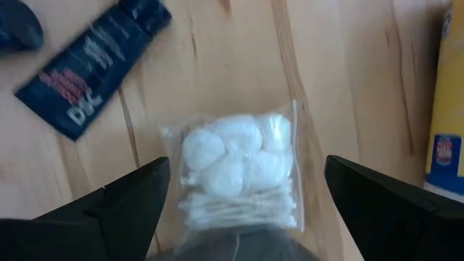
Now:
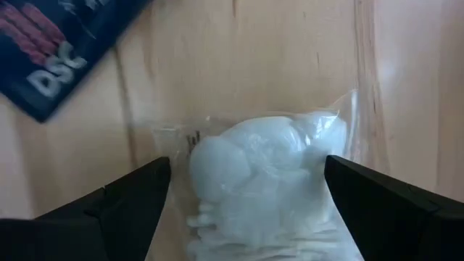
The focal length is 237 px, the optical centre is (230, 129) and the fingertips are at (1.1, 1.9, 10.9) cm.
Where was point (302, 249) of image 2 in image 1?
[261, 200]
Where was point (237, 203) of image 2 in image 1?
[215, 171]
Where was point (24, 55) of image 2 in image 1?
[63, 99]
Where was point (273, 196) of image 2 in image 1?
[240, 167]
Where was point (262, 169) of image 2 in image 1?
[233, 150]
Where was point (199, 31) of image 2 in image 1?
[173, 71]
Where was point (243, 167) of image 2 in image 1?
[220, 149]
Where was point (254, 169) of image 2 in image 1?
[227, 149]
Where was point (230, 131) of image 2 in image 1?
[211, 125]
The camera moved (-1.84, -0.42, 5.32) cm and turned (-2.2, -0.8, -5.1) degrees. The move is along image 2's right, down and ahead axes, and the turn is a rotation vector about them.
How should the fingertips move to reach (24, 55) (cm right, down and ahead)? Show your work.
In image 1: (63, 99)
Lens distortion: small
With the camera's turn undone = (63, 99) rotated by (2.2, 0.8, 5.1) degrees = (70, 75)
Parallax in x = 70 − 24 = 46 px
Pixels from centre = 70 − 230 = -160 px
Depth = (focal length × move right − pixels from centre × move ahead) ÷ parallax = (237 × (-1.84) − (-160) × 5.32) ÷ 46 = (-436.08 − (-851.2)) ÷ 46 = 415.12 ÷ 46 = 9.0 cm
Right of the camera ≈ -8.0 cm
Down from the camera ≈ -2.9 cm
Offset = (right, down, depth) − fingertips = (-8.0, -2.9, 9.0) − (1.1, 1.9, 10.9) = (-9.1, -4.8, -1.9) cm
Is that point where the fingertips would close? no
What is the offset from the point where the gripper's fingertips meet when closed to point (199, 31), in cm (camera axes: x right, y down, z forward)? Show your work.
In image 1: (173, 71)
Lens distortion: small
With the camera's turn undone = (173, 71) rotated by (2.2, 0.8, 5.1) degrees = (182, 57)
Parallax in y = 57 − 31 = 26 px
Pixels from centre = 57 − 129 = -72 px
Depth = (focal length × move down − pixels from centre × move ahead) ÷ parallax = (237 × (-0.42) − (-72) × 5.32) ÷ 26 = (-99.54 − (-383.04)) ÷ 26 = 283.5 ÷ 26 = 10.9 cm
Right of the camera = (x − centre x) × depth ÷ focal length = (199 − 230) × 10.9 ÷ 237 = -1.4 cm
Down from the camera = (y − centre y) × depth ÷ focal length = (31 − 129) × 10.9 ÷ 237 = -4.5 cm
Offset = (right, down, depth) − fingertips = (-1.4, -4.5, 10.9) − (1.1, 1.9, 10.9) = (-2.5, -6.4, 0.0) cm
Is that point where the fingertips would close? no
